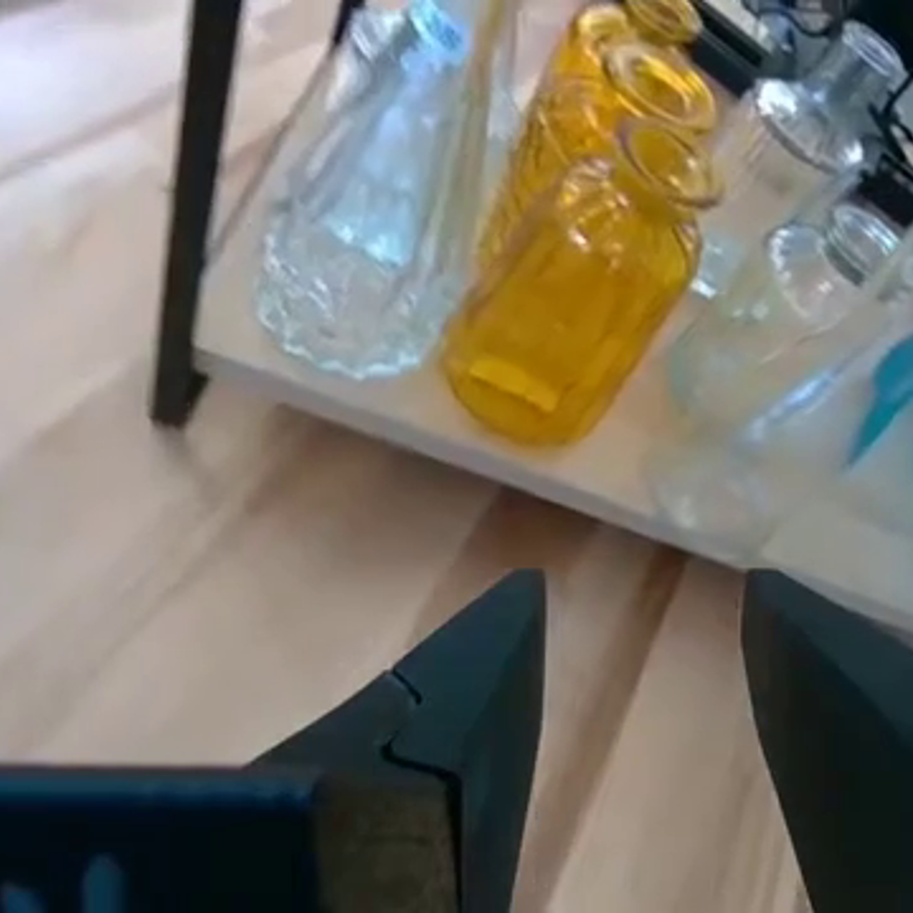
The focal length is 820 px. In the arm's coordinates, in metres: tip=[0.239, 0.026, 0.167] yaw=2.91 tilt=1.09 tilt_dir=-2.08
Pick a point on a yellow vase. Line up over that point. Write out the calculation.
Yellow vase: pixel (566, 305)
Where the gripper would land: (326, 880)
Gap right in the image ≈ 0.022 m
Gap up in the image ≈ 0.150 m
Image right, in the arm's axes = (cos(yaw), sin(yaw)) = (cos(2.91), sin(2.91)) = (-0.973, 0.230)
Image up, in the arm's axes = (-sin(yaw), cos(yaw)) = (-0.230, -0.973)
Move = gap right × image right + gap up × image up = 0.022 × (-0.973, 0.230) + 0.150 × (-0.230, -0.973) = (-0.056, -0.141) m
New position = tip + move = (0.239, 0.026) + (-0.056, -0.141) = (0.183, -0.115) m
Distance to move = √((-0.056)² + (-0.141)²) = 0.152 m
Already lined up (within 0.02 m)? 0.152 ≥ 0.02, so no
